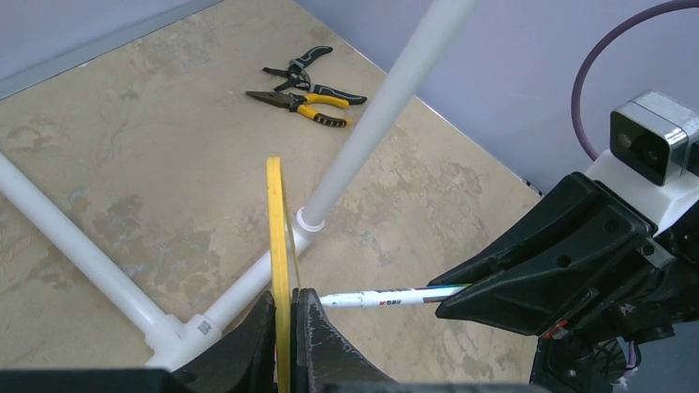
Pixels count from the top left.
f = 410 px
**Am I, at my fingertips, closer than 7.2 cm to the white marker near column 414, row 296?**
no

